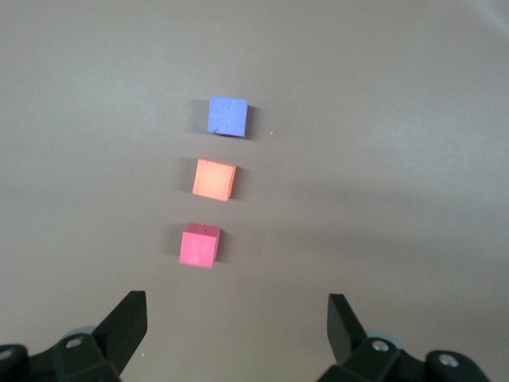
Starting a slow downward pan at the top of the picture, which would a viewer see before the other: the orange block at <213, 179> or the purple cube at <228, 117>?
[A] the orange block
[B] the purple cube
B
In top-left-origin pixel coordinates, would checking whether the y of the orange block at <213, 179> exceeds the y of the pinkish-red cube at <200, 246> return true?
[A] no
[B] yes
A
